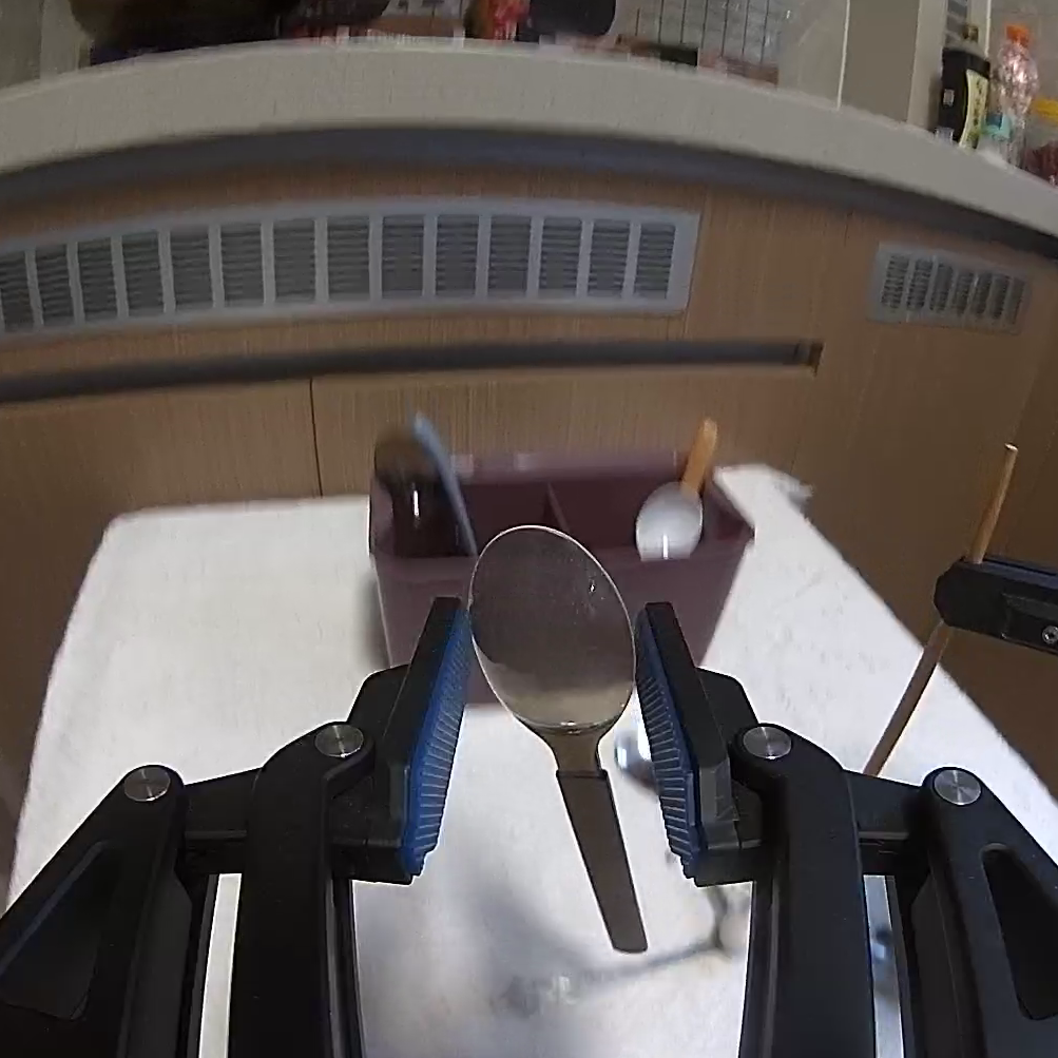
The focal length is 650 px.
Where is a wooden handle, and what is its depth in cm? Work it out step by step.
Location: (695, 472)
Opposite edges: (688, 491), (713, 421)
Span in the image = √((713 - 688)² + (491 - 421)²) = 74 px
Physical span ≈ 4.4 cm
Depth = focal length × physical span / span in the image = 650 × 4.4 / 74 = 38.6 cm
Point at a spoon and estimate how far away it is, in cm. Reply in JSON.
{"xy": [549, 619], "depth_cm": 12.8}
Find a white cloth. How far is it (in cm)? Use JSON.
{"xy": [220, 634], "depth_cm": 35.1}
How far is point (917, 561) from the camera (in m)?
0.780
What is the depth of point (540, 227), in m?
0.444
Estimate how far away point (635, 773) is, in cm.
30.2
